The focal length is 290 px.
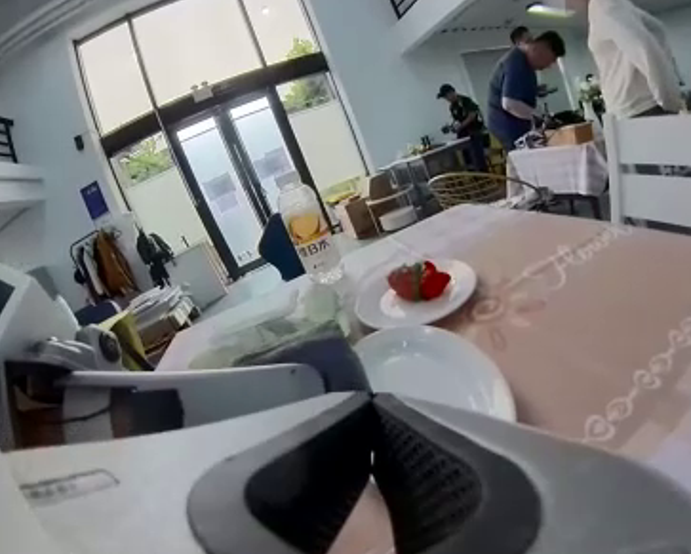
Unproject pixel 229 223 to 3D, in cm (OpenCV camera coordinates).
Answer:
(-164.5, -72.6, 390.1)

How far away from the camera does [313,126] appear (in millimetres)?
3749

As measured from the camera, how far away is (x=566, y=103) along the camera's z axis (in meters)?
3.25

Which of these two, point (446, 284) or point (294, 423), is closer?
point (294, 423)

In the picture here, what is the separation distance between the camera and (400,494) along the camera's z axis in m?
0.09

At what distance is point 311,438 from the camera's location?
0.08 metres

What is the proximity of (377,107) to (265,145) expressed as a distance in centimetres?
167.2

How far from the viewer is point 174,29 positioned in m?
2.90

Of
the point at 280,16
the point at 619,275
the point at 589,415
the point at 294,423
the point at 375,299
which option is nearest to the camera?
the point at 294,423

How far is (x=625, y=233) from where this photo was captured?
0.26 metres

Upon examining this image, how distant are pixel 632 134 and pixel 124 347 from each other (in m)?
2.07

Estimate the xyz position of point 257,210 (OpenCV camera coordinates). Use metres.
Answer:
(-1.246, -0.921, 3.929)

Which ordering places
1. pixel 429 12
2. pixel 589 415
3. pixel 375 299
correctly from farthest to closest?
pixel 429 12 → pixel 375 299 → pixel 589 415

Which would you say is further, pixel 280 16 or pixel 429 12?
pixel 280 16

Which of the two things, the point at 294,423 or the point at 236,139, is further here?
the point at 236,139

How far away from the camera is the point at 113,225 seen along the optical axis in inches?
121.97

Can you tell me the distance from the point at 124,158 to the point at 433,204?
4168 mm

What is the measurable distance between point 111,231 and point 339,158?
10.514ft

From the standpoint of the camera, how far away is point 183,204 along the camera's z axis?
3.68m

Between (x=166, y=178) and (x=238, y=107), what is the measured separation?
1390 millimetres

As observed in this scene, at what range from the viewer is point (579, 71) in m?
3.00

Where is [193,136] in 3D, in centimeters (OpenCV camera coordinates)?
(-213.8, -188.0, 347.9)

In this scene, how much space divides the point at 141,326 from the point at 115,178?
2.23 meters
